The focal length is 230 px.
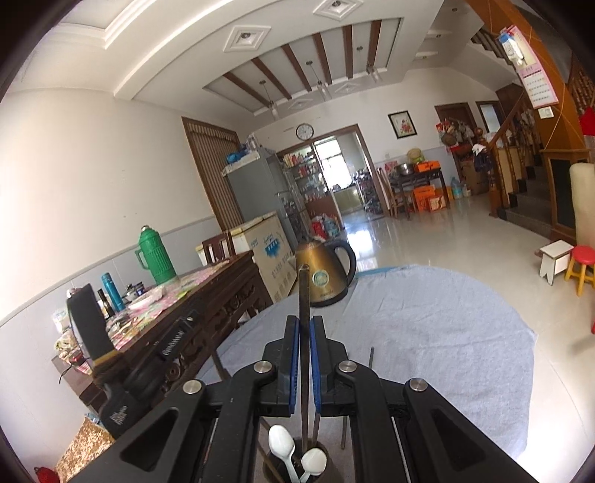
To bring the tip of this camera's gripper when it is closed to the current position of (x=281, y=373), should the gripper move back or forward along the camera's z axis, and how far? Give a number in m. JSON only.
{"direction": "back", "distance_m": 0.044}

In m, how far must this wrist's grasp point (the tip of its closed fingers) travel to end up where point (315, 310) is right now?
0.624

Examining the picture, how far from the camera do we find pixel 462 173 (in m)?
3.539

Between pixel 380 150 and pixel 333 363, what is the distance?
4.742m

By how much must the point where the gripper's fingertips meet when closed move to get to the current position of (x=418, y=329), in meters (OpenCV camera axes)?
(0.266, 0.119, 0.331)

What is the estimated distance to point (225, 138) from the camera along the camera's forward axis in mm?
3264

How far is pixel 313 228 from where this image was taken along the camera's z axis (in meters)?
4.271

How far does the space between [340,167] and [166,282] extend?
14.307 ft

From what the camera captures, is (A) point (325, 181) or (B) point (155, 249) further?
(A) point (325, 181)

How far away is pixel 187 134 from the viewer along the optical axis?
2291 millimetres

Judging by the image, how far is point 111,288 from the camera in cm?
93.0

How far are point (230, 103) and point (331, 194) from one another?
8.883 feet

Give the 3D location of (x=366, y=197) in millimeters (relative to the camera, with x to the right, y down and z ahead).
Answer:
(1387, -1399, 4653)

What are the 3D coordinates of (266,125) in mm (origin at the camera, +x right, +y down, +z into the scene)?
(-733, -2881, 4160)

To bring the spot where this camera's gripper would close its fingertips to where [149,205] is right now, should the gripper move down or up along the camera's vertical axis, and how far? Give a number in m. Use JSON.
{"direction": "up", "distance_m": 0.533}

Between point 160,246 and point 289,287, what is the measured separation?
170.2cm

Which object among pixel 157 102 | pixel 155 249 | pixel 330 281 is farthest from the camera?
pixel 157 102

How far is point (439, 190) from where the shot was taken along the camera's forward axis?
11.529 feet

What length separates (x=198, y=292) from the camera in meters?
0.720

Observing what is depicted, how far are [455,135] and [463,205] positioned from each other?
5.524 feet

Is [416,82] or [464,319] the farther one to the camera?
[416,82]

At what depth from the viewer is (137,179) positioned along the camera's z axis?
1519mm

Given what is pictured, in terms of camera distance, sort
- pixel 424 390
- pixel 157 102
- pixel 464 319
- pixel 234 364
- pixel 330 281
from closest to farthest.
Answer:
pixel 424 390 → pixel 464 319 → pixel 234 364 → pixel 330 281 → pixel 157 102

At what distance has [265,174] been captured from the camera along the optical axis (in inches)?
113.14

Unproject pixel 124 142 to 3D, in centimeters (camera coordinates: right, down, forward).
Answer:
(-158.8, -107.9, 137.3)

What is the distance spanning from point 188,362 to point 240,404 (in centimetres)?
67.9
